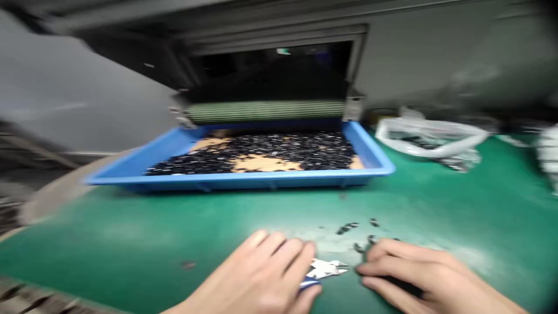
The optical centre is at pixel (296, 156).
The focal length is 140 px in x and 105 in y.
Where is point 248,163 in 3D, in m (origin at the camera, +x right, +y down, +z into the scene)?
(-0.123, 0.024, 0.356)

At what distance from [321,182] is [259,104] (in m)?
0.303

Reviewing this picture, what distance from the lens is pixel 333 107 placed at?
36.6 centimetres

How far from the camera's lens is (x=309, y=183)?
0.261 metres

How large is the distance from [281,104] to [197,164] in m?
0.292

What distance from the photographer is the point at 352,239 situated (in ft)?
0.669

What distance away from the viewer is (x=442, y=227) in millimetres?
212

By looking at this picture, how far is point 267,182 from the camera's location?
10.60 inches

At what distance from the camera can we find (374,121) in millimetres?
513

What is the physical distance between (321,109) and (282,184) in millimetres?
277

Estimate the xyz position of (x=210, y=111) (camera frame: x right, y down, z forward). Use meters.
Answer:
(-0.235, -0.162, 0.379)

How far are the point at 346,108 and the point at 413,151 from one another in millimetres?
212

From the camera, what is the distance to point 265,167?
33.8 cm

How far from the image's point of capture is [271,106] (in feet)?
1.214

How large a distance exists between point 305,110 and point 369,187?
29.2 cm

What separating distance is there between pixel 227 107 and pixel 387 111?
1.753ft

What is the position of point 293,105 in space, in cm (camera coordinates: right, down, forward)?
(-1.0, -17.7, 36.6)

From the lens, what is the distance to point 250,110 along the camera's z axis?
0.375m
